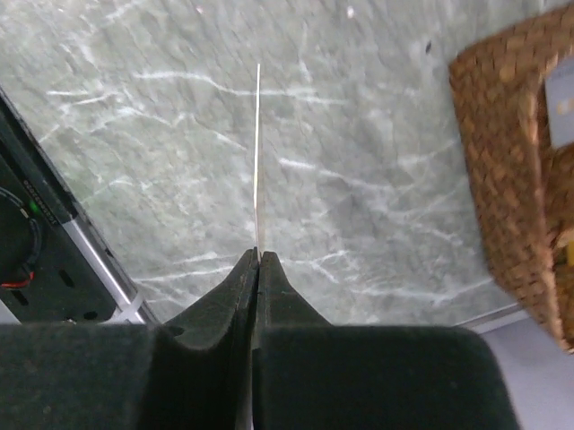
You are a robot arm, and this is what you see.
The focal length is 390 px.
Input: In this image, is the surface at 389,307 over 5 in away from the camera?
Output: yes
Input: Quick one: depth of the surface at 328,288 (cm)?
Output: 30.7 cm
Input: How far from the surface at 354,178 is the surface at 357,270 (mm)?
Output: 75 mm
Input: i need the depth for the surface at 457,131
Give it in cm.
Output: 26.3 cm
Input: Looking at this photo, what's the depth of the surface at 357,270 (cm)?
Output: 30.2 cm
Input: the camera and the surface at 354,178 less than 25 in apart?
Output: yes
